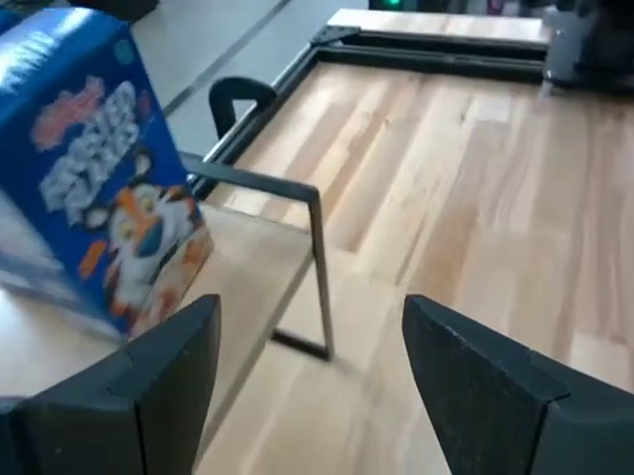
From where the picture was taken, the blue cereal box at <31, 133> is about 12 cm away.
The end effector points straight at the blue cereal box at <31, 133> after shifting 8 cm left and 4 cm up.
